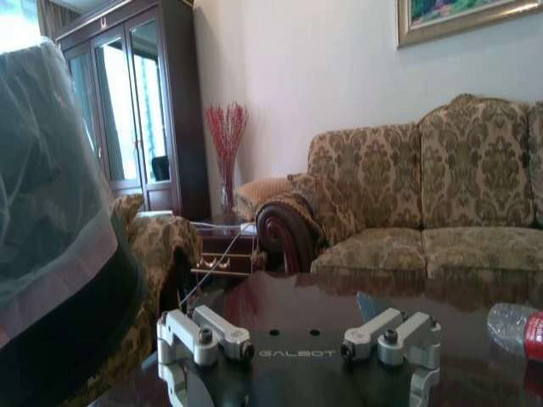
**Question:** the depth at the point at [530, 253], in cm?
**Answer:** 107.8 centimetres

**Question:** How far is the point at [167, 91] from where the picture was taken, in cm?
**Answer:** 243.2 centimetres

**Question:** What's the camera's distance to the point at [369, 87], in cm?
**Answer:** 212.3 centimetres

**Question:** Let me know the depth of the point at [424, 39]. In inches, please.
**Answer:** 76.0 inches

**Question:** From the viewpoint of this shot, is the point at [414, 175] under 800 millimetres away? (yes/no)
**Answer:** no

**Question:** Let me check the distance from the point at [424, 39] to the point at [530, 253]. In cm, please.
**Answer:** 133.8 centimetres

